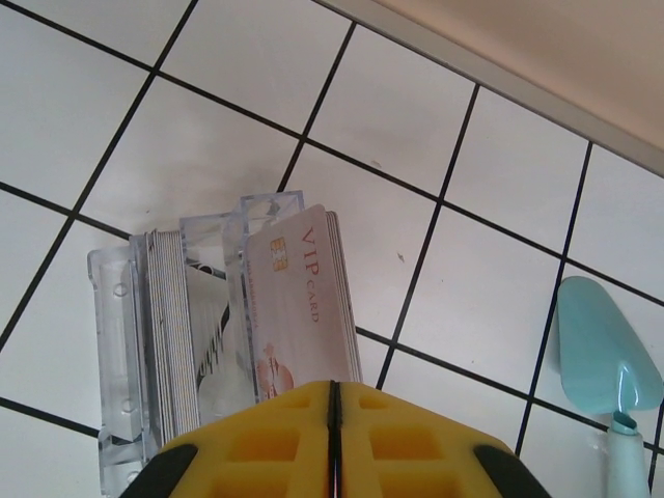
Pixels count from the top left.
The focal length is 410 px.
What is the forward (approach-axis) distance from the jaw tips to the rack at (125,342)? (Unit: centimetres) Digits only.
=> 10.4
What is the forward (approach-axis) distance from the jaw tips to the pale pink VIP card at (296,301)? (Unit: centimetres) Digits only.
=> 4.9
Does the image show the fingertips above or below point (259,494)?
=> above
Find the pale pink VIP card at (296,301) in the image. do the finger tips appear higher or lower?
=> lower
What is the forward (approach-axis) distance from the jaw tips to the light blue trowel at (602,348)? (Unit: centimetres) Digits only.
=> 13.7
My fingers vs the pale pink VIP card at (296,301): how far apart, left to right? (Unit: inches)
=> left by 0.5
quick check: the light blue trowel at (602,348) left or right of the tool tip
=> right
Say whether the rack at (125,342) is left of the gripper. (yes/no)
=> yes
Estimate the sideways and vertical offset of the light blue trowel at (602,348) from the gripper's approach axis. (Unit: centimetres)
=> right by 17.1 / down by 9.8
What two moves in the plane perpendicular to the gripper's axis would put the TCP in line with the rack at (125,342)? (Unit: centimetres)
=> left by 11.2 / down by 6.9
